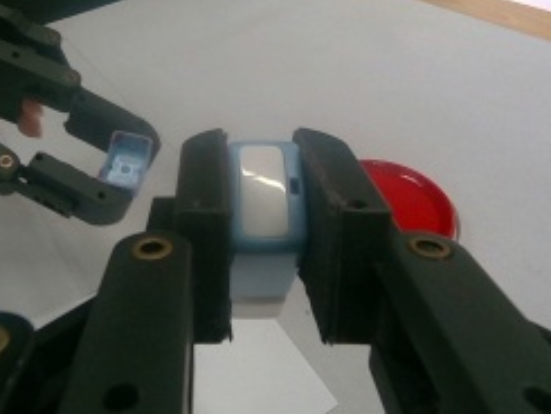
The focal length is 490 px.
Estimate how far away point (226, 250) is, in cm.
7.6
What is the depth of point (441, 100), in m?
0.337
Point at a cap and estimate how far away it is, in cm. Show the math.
Position in the image: (124, 163)
Edges: (109, 153), (147, 166)
Size in the image = √((147 - 109)² + (166 - 153)²) = 40 px
Physical size ≈ 1.6 cm
Distance = focal length × physical size / size in the image = 490 × 1.6 / 40 = 19.6 cm
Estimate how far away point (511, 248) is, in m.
0.235
